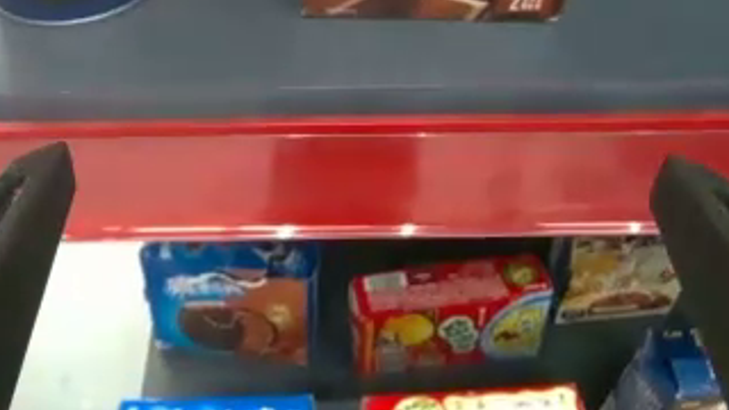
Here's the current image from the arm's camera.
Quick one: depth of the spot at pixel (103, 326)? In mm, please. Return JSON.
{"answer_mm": 1183}

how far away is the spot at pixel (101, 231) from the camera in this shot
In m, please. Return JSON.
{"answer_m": 0.24}

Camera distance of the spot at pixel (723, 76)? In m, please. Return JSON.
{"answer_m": 0.24}

